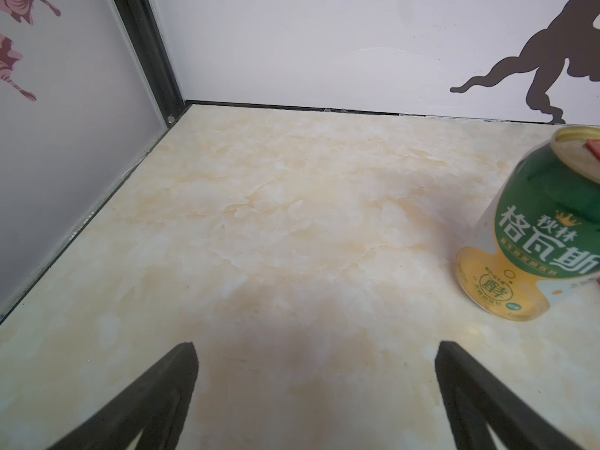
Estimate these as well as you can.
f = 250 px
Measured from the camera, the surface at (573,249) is 11.9cm away.
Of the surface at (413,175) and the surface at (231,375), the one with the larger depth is the surface at (413,175).
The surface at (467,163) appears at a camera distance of 29.4cm.
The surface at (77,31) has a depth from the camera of 29.5cm.
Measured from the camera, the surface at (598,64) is 32.9cm away.
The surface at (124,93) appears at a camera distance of 36.5cm.
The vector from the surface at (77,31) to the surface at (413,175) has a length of 41.6cm.
